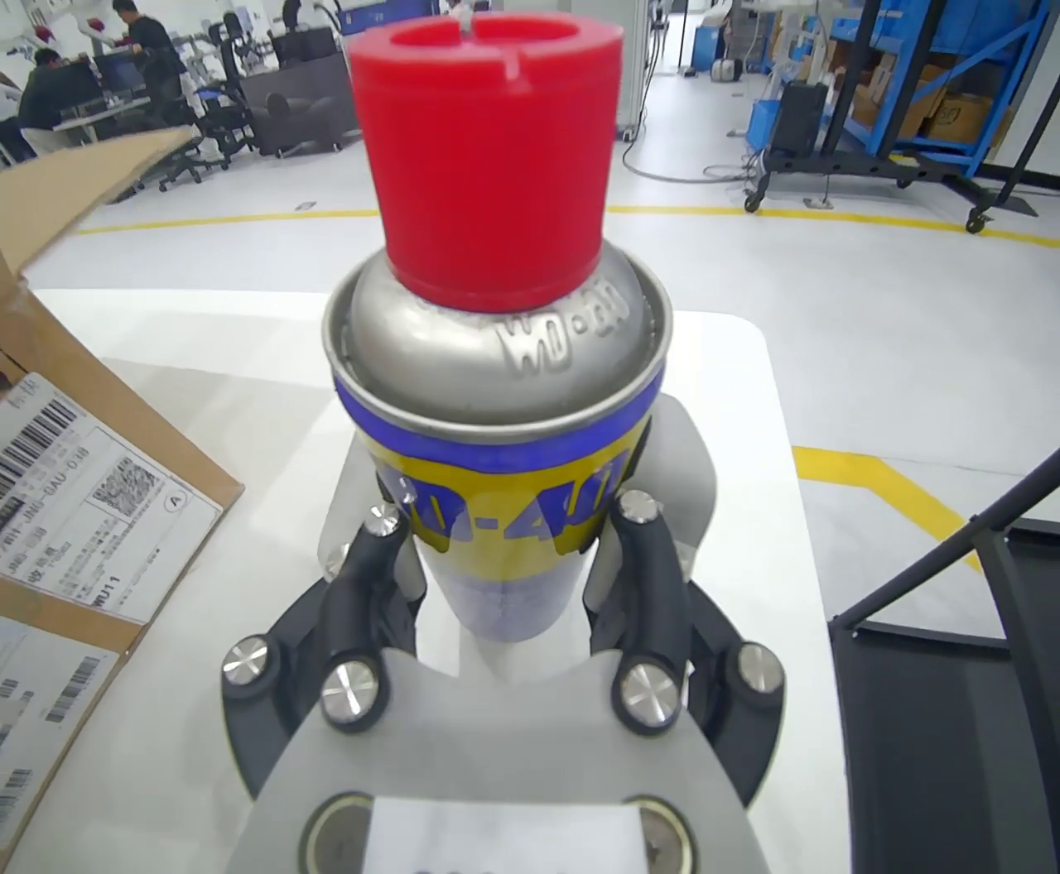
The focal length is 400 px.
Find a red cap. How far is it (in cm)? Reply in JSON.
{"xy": [487, 128], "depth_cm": 4.3}
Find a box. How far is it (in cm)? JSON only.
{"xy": [108, 501], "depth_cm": 18.3}
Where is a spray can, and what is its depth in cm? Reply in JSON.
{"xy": [498, 350], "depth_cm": 5.9}
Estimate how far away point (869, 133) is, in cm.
184.7
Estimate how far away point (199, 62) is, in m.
3.162
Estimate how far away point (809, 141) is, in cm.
173.6
